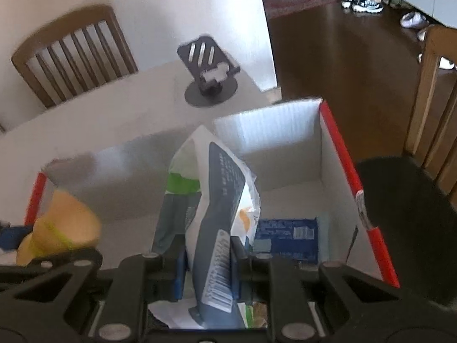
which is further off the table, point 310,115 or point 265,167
point 310,115
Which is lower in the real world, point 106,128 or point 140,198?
point 106,128
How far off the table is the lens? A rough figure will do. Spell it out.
twenty-seven centimetres
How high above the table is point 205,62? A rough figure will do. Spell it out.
six centimetres
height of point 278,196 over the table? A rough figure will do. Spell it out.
zero centimetres
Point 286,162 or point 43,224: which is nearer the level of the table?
point 286,162
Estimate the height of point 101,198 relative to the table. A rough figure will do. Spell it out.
five centimetres
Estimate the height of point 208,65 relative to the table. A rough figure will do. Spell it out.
six centimetres
